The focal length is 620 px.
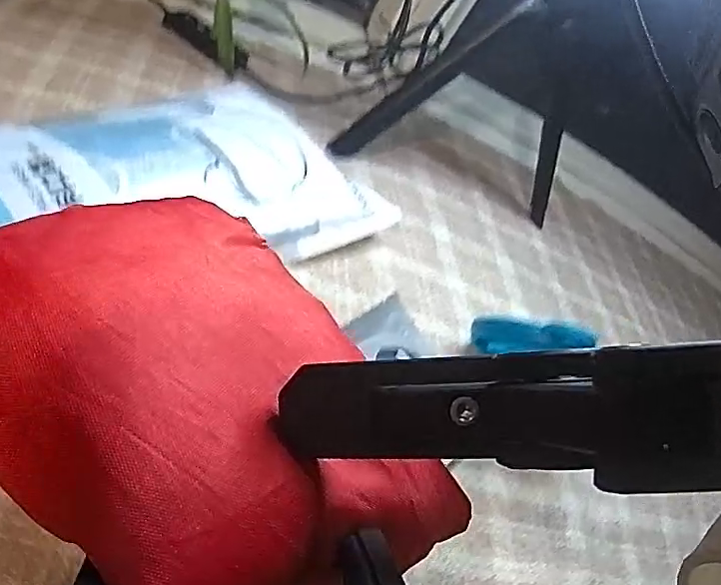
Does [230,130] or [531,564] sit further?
[230,130]

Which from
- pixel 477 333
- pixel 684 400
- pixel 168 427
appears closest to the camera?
pixel 684 400

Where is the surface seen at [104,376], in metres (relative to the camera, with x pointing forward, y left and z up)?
(0.102, 0.045, -0.014)

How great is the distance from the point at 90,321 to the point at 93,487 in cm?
3.1

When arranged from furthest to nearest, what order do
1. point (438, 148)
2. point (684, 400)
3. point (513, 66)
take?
point (513, 66) → point (438, 148) → point (684, 400)

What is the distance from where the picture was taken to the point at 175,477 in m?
0.097

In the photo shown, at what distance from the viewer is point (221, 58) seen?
1.177 ft

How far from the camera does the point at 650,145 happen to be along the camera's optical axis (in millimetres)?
583

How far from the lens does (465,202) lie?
410 mm

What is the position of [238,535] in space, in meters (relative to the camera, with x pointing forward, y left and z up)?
(0.097, 0.020, -0.041)

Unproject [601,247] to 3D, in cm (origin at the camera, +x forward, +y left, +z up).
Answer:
(49.5, -20.5, 4.3)

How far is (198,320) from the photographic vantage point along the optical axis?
0.403 ft

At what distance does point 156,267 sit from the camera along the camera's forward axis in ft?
0.419

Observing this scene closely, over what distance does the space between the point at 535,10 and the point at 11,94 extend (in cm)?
29.3

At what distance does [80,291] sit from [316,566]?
7.0 cm

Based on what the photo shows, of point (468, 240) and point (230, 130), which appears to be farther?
point (468, 240)

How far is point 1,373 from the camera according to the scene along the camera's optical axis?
97 mm

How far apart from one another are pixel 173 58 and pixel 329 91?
0.113 metres

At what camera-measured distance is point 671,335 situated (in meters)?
0.470

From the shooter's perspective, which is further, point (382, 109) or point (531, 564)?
point (382, 109)

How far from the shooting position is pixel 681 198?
24.86 inches

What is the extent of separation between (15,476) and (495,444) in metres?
0.085

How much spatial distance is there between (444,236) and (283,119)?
11.5cm
